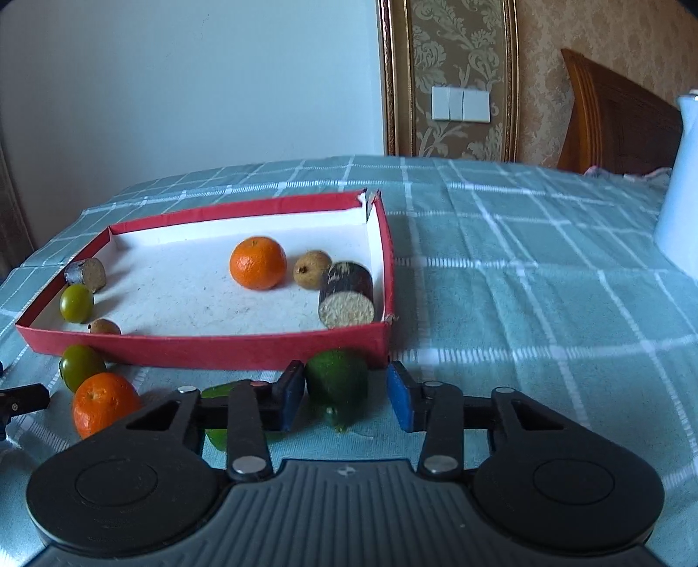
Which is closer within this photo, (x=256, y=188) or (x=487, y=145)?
(x=256, y=188)

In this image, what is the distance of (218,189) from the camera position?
0.480 m

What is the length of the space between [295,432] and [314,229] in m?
0.214

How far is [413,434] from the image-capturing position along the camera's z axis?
14.5 centimetres

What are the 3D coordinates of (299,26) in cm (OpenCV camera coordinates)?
(-11.6, -66.7, 62.0)

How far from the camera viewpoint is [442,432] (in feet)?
0.222

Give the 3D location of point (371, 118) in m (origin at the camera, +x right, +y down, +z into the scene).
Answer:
(0.069, -0.464, 0.793)

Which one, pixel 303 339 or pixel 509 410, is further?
pixel 303 339

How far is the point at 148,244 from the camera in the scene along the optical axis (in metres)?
0.330

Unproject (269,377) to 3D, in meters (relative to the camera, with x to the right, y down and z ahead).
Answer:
(-0.044, 0.050, 0.182)

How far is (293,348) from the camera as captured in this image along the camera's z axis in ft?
0.542

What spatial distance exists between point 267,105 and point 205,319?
724 mm

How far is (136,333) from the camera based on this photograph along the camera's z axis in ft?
0.696

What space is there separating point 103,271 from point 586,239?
525 millimetres

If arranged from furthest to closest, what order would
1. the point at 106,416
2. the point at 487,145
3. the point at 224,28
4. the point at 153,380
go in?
the point at 487,145 → the point at 224,28 → the point at 153,380 → the point at 106,416

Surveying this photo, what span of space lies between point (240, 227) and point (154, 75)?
0.715m

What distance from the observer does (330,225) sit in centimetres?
32.3

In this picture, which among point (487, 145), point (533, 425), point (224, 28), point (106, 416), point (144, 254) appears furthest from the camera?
point (487, 145)

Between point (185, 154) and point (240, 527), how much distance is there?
0.941 metres

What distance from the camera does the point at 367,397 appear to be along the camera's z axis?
16.6cm

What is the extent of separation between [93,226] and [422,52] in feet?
2.693

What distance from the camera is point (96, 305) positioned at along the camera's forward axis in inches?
9.56

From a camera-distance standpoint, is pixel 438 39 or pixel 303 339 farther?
pixel 438 39
